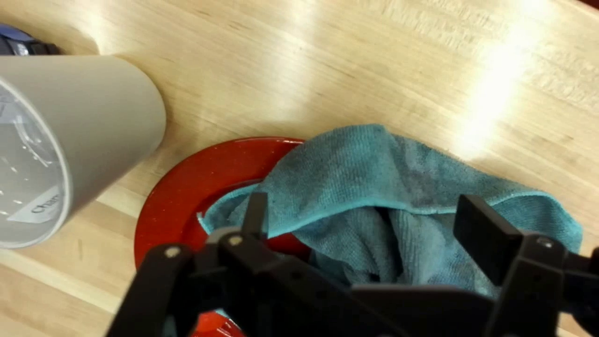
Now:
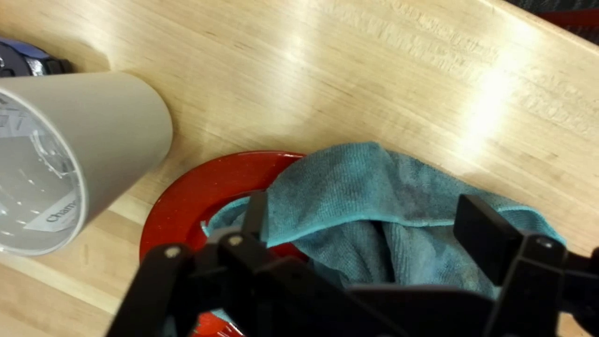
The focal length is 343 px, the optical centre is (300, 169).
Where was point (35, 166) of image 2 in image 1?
[19, 154]
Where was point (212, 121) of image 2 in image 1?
[207, 108]
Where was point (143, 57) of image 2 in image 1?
[133, 40]
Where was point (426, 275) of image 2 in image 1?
[435, 265]
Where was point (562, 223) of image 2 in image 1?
[578, 209]
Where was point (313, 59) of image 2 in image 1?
[312, 39]
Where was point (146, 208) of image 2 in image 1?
[140, 200]
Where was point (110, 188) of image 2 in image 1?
[96, 175]
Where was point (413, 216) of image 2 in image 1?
[421, 203]
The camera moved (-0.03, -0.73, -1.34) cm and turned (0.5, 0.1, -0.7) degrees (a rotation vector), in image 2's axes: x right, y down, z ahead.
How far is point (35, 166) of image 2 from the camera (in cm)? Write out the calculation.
In image 1: (19, 154)
Lens distortion: small
Corrected for the turn = (19, 154) rotated by (-0.5, -0.1, 0.7) degrees = (18, 154)
Parallax in x = 18 - 35 = -17 px
Pixels from centre = 18 - 300 = -282 px
Depth = (focal length * move right - pixels from centre * move ahead) / parallax = (343 * (-0.03) - (-282) * (-1.34)) / (-17) = (-10.29 - 377.88) / (-17) = -388.17 / (-17) = 22.8 cm
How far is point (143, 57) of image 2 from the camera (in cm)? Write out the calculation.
In image 1: (133, 40)
Lens distortion: small
Corrected for the turn = (133, 40) rotated by (-0.5, -0.1, 0.7) degrees = (134, 41)
Parallax in y = 41 - 57 = -16 px
Pixels from centre = 41 - 169 = -128 px
Depth = (focal length * move down - pixels from centre * move ahead) / parallax = (343 * (-0.73) - (-128) * (-1.34)) / (-16) = (-250.39 - 171.52) / (-16) = -421.91 / (-16) = 26.4 cm
